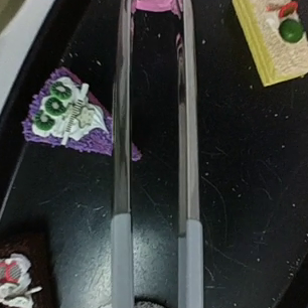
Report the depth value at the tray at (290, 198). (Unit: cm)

22.3 cm

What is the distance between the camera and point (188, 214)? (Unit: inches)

3.1 in

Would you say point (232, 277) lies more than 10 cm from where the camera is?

Yes

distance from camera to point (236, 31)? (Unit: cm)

22.0 cm

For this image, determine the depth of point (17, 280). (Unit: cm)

19.2 cm

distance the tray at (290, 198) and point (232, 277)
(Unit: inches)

2.7 in

